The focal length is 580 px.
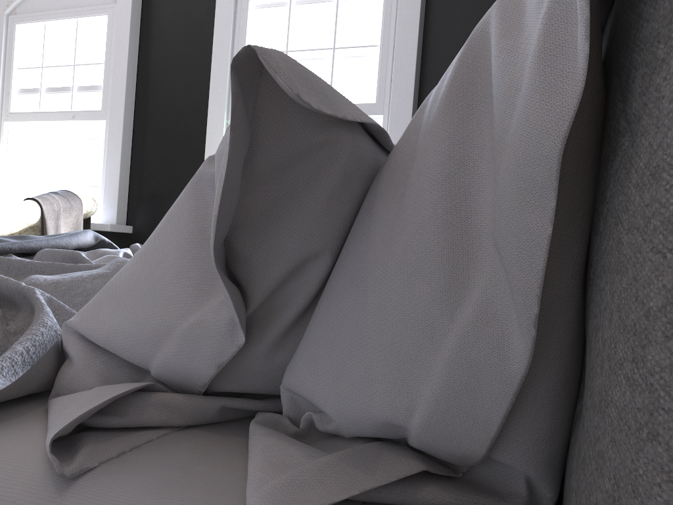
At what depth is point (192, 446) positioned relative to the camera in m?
0.62

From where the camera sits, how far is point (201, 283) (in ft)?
2.19

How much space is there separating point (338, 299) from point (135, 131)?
18.0 feet

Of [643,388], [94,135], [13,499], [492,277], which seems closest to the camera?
[643,388]

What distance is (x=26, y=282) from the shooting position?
3.75ft

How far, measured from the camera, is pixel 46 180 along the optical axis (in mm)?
5943

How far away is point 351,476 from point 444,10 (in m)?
4.59

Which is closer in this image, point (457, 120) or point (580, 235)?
point (580, 235)

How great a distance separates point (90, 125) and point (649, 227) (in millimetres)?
6158

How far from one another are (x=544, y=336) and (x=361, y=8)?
184 inches

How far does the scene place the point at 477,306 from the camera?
0.47 metres

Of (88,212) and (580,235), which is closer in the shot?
(580,235)

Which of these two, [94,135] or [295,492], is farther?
[94,135]

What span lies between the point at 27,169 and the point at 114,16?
5.99ft

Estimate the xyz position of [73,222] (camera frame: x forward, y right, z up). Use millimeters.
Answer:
(4482, -2019, 320)

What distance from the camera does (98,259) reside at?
5.95 feet

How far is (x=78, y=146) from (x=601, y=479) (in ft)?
20.4

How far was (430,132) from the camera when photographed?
0.53 m

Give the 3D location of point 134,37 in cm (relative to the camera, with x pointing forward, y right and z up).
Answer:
(550, -191, 214)

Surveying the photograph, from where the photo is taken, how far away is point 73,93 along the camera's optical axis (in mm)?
5748

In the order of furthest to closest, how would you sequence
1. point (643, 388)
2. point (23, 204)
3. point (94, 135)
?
point (94, 135) > point (23, 204) > point (643, 388)

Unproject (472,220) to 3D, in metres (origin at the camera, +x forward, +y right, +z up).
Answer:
(0.49, 0.11, 0.04)

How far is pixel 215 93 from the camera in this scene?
5074 mm
